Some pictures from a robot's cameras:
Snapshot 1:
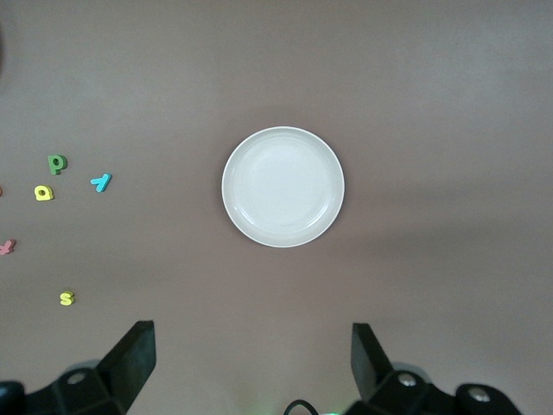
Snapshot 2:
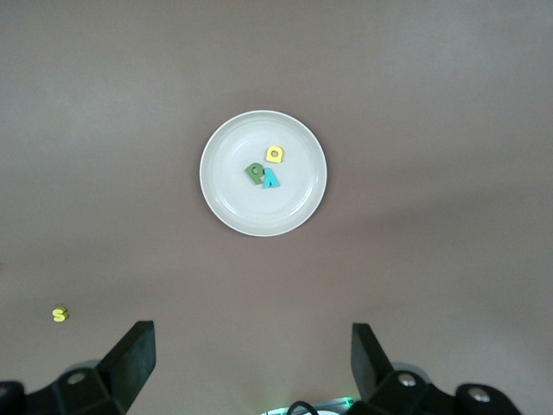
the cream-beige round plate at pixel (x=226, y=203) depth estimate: 54.7 cm
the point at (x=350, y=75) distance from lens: 51.2 cm
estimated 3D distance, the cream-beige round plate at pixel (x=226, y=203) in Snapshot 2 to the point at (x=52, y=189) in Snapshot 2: 28.7 cm
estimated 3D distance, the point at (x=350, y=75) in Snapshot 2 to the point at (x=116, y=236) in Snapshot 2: 46.5 cm
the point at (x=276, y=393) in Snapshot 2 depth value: 65.7 cm
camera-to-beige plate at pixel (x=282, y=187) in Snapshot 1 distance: 56.1 cm
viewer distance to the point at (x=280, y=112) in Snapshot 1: 53.9 cm
